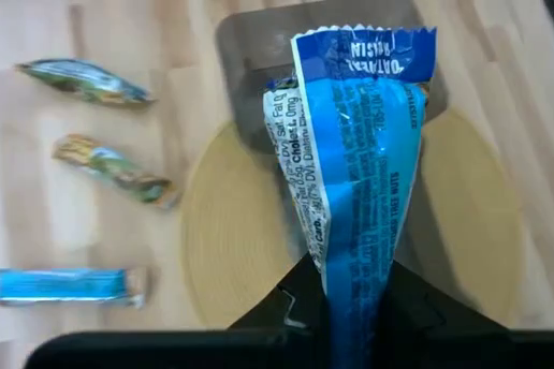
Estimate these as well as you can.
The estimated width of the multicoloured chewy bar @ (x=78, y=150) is 2.8 centimeters.
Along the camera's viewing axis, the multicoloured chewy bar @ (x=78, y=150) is 34.3 centimeters out.
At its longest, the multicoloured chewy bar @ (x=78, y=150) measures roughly 13.3 centimeters.
